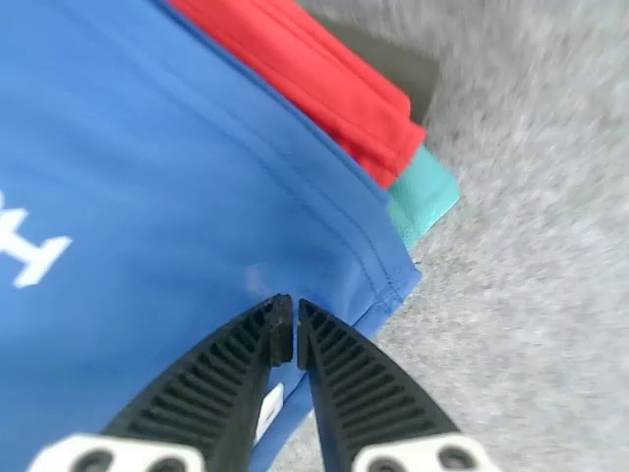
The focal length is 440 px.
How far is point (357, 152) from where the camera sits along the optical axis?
0.472 feet

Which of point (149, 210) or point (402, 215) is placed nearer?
point (149, 210)

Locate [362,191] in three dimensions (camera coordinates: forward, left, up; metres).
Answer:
(0.140, -0.012, 0.014)

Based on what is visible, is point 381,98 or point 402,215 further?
point 402,215

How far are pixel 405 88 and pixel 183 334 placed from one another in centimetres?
12.2

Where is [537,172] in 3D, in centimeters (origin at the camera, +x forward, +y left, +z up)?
(21.7, -10.4, 3.1)

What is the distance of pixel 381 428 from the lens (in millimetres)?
85

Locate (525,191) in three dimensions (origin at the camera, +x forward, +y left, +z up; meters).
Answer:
(0.219, -0.099, 0.022)

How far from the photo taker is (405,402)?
0.092m

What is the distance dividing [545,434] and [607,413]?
0.041 m

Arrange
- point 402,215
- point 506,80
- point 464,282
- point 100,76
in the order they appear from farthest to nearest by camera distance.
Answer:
point 464,282 → point 506,80 → point 402,215 → point 100,76

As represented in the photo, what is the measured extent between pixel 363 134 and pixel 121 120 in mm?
73

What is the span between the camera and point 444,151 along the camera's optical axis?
0.207 m

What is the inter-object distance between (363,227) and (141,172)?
0.233 ft

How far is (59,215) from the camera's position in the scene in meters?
0.137

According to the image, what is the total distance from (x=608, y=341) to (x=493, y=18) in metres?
0.187

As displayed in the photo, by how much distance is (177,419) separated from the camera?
0.272ft

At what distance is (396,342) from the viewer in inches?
9.04

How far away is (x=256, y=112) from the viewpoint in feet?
0.429

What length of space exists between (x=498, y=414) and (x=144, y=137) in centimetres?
23.3

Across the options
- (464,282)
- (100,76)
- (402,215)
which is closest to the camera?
(100,76)

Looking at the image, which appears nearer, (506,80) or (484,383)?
(506,80)

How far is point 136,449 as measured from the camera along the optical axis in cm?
7.2
